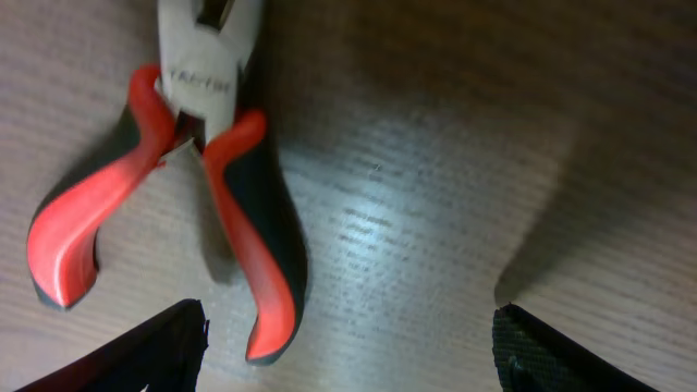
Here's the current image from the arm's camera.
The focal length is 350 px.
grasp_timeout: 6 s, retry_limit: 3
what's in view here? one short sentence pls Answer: A hand tool and two dark gripper fingertips over a brown wood-grain surface.
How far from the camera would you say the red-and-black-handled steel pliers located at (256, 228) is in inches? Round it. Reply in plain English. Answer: The camera is 3 in from the red-and-black-handled steel pliers located at (256, 228).
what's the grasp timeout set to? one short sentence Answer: The grasp timeout is set to 6 s.
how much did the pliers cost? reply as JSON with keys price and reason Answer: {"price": null, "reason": "can't tell the price from a photo"}
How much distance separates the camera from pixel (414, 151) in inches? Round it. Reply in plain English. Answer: Pixel (414, 151) sits about 3 in away.
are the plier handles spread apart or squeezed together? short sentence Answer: The plier handles are spread apart.
